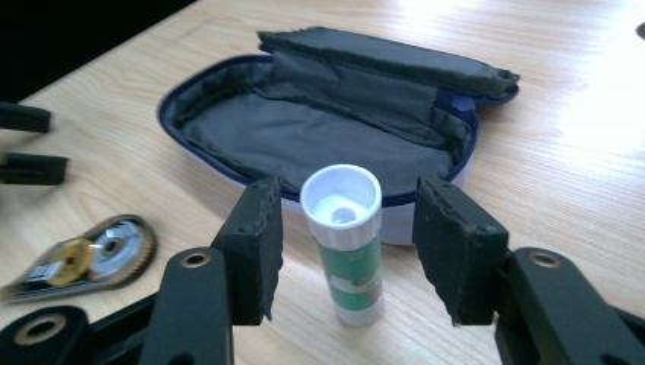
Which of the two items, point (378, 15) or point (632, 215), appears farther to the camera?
point (378, 15)

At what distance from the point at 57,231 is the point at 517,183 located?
324mm

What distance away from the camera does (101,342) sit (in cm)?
5.9

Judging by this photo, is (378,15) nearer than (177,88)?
No

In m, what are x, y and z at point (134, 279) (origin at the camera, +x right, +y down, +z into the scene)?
(-0.117, 0.061, 0.206)

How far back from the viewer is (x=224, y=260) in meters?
0.07

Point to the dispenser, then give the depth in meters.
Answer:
[82,259], 0.205 meters

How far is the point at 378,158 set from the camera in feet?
0.76

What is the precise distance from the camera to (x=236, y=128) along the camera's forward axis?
0.873 ft

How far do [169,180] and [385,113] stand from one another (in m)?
0.17

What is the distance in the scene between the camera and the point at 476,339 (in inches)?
6.13

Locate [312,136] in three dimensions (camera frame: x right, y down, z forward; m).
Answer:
(-0.007, -0.035, 0.254)

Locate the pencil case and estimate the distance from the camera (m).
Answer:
(320, 137), 0.253 m

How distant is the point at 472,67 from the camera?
24.4 cm

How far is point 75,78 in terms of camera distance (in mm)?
399

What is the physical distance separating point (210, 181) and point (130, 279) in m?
0.08

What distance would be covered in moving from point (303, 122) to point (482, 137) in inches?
5.32

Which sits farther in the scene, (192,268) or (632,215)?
(632,215)

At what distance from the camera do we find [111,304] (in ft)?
0.65
